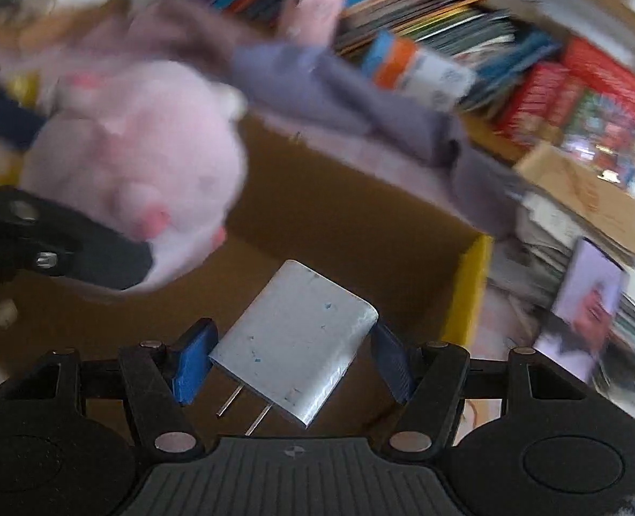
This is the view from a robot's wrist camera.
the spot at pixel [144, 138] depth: 8.8 centimeters
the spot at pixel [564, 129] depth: 55.6 centimeters
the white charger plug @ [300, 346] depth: 12.6 centimeters
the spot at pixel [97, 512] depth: 3.9 centimeters
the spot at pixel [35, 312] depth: 22.9 centimeters
